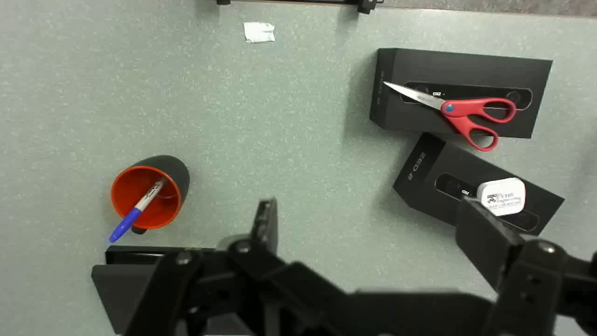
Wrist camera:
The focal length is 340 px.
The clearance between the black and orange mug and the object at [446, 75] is 0.27 m.
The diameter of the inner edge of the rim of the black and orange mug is 0.08 m.
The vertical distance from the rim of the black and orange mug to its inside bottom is 0.07 m.
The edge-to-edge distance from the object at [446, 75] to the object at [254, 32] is 0.14 m.
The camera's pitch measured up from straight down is 18°.
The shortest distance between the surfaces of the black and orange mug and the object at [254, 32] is 0.19 m.
